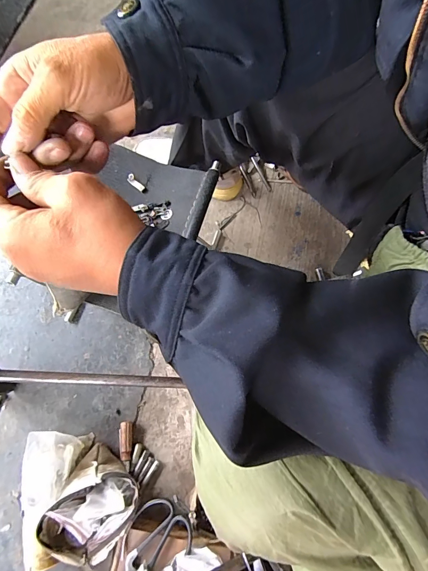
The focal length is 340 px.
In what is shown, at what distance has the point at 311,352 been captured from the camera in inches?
7.70

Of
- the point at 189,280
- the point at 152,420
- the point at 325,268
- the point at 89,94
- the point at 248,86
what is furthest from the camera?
the point at 325,268

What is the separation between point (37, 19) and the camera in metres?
1.022

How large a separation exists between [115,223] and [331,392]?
0.164 m

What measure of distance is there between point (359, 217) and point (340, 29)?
221mm

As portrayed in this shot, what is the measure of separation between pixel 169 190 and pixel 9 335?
1.416 feet

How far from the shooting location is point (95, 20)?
1067 mm

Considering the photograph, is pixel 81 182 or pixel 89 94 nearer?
pixel 81 182

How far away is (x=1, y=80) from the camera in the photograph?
0.795 ft

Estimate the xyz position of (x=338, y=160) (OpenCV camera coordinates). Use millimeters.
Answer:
(151, -152, 415)

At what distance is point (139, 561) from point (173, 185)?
1.868 ft

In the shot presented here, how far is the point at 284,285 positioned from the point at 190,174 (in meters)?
0.428

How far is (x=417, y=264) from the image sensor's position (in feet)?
1.029

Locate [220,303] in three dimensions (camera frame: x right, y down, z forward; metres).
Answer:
(0.004, 0.010, 0.201)

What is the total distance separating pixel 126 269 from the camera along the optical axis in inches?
8.27

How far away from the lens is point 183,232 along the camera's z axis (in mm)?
537

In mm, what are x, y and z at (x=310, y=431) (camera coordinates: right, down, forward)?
(59, 89, 209)

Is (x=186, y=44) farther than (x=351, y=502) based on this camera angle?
Yes

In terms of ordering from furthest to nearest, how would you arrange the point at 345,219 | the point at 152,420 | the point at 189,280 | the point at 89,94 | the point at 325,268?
1. the point at 325,268
2. the point at 152,420
3. the point at 345,219
4. the point at 89,94
5. the point at 189,280

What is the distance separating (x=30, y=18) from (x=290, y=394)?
1321mm

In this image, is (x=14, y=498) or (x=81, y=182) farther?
(x=14, y=498)

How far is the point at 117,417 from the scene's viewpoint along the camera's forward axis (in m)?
0.629

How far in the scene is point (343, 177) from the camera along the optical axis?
427 millimetres
